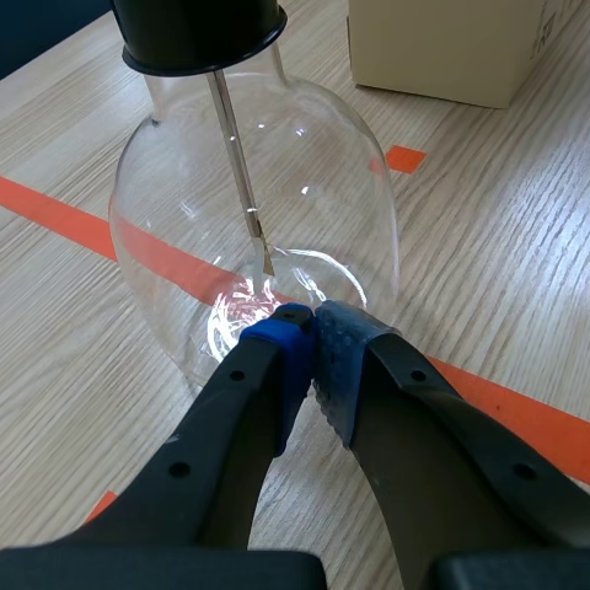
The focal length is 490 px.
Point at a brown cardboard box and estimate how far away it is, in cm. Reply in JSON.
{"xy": [456, 49], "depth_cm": 25.3}
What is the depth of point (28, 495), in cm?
17.4
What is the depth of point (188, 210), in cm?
12.8
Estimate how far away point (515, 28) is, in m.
0.231
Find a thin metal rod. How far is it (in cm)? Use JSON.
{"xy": [218, 86], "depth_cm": 10.9}
